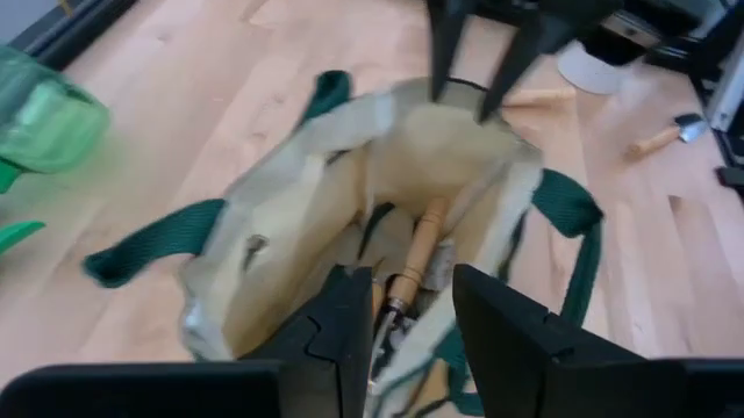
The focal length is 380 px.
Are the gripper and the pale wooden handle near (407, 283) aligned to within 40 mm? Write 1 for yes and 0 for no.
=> 0
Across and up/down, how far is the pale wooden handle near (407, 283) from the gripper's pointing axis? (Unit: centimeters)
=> To line the gripper up with the pale wooden handle near (407, 283) in its own frame, it should move 1.2 cm to the right and 8.0 cm down.
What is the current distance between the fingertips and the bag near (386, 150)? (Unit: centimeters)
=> Measured from the fingertips, the bag near (386, 150) is 15.0 cm away.
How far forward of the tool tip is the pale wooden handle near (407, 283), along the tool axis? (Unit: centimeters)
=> In the pointing direction, the distance still to close between the jaws and the pale wooden handle near (407, 283) is 13.3 cm.
